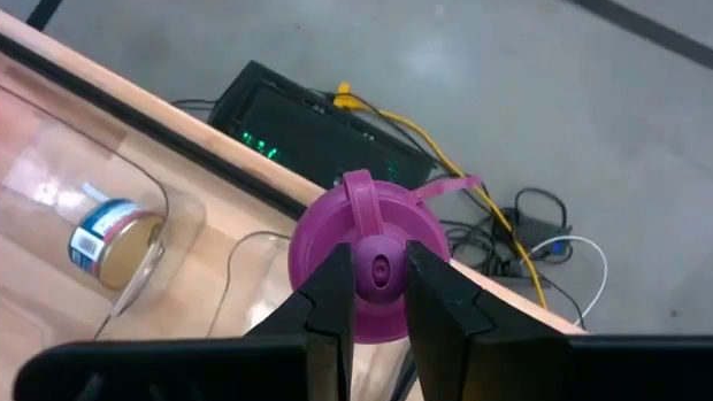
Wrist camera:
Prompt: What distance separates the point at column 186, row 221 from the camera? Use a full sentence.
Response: The distance from the camera to the point at column 186, row 221 is 16.3 in.

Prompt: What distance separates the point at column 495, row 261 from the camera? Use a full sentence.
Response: The distance from the camera to the point at column 495, row 261 is 49.1 in.

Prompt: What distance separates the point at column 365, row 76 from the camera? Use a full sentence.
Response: The distance from the camera to the point at column 365, row 76 is 51.5 in.

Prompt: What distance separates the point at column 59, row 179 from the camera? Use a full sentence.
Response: The distance from the camera to the point at column 59, row 179 is 16.6 in.

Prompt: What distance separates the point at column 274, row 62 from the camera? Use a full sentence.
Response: The distance from the camera to the point at column 274, row 62 is 51.6 in.

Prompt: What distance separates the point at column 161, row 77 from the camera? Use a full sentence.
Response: The distance from the camera to the point at column 161, row 77 is 51.3 in.

